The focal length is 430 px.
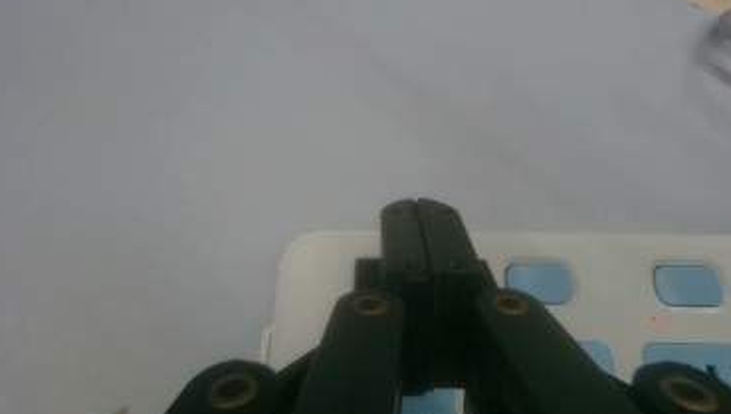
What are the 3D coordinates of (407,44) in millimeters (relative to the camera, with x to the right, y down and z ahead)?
(19, -75, 197)

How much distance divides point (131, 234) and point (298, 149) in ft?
0.233

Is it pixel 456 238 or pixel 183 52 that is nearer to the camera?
pixel 456 238

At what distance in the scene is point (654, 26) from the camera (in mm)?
194

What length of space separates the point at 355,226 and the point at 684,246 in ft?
0.347

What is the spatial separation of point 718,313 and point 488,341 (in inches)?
3.68

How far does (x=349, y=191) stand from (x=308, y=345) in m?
0.068

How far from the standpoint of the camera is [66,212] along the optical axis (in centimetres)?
17.1

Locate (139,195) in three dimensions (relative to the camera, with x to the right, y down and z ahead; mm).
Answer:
(-89, -5, 172)

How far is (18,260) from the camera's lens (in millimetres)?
164

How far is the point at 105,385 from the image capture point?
14.5 centimetres

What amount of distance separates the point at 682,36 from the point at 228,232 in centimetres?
21.7

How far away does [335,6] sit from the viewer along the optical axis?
0.683 ft

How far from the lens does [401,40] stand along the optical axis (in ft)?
0.649

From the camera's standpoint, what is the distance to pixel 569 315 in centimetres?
11.7

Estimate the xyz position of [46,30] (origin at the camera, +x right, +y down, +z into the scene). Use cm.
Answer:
(-15.3, -8.5, 21.0)

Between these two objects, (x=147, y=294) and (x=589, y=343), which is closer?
(x=589, y=343)

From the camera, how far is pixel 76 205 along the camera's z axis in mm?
172

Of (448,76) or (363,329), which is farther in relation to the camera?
(448,76)

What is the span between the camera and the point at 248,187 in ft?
0.563

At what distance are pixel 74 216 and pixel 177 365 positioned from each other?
74mm

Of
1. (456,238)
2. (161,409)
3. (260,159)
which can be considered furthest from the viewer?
(260,159)

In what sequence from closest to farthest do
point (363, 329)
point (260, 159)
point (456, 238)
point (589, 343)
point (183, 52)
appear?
point (363, 329) < point (456, 238) < point (589, 343) < point (260, 159) < point (183, 52)
